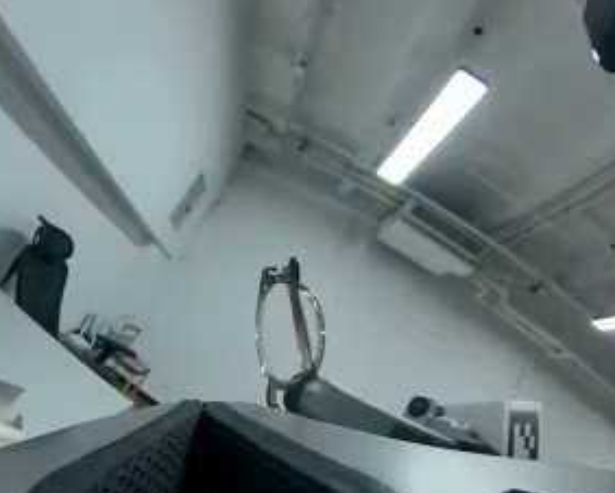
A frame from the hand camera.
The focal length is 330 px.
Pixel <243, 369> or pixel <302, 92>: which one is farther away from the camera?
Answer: pixel <243, 369>
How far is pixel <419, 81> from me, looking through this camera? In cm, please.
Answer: 242 centimetres
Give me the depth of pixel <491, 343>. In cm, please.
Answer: 399 centimetres
